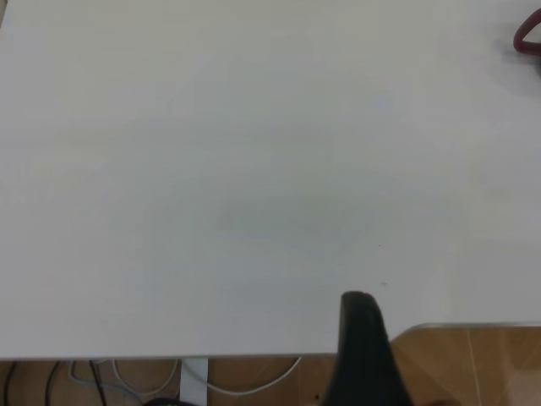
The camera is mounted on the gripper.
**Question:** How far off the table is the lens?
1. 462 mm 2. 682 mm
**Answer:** 1

